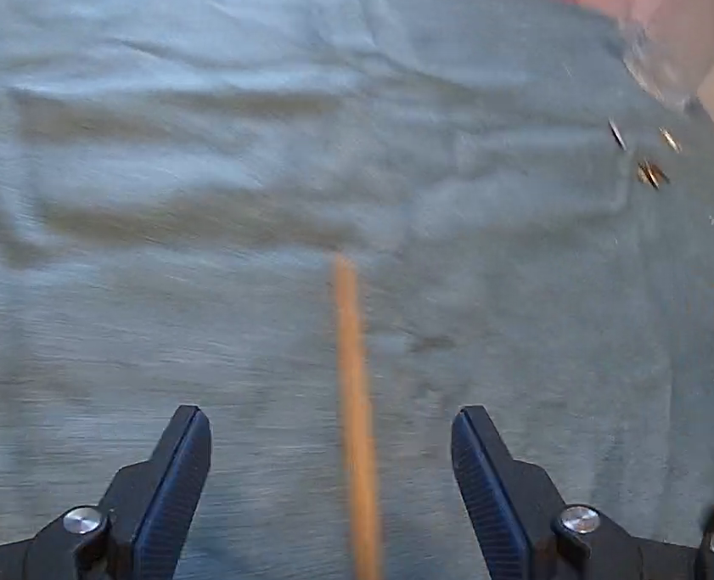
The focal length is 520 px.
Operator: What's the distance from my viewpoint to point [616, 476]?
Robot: Around 216 millimetres.
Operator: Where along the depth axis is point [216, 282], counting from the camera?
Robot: Around 206 millimetres.
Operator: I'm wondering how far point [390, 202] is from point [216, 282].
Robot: Around 94 millimetres.
